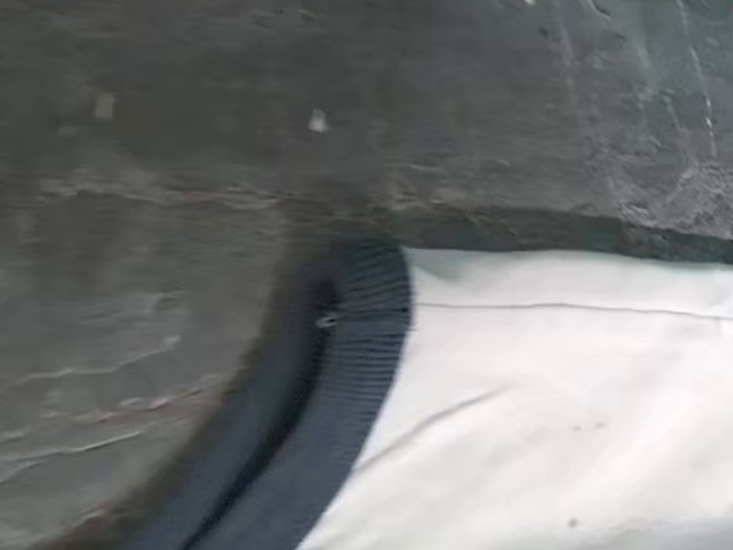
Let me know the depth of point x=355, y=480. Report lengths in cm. 17.8
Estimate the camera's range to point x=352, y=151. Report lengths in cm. 18.1
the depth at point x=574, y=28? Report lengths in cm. 18.7
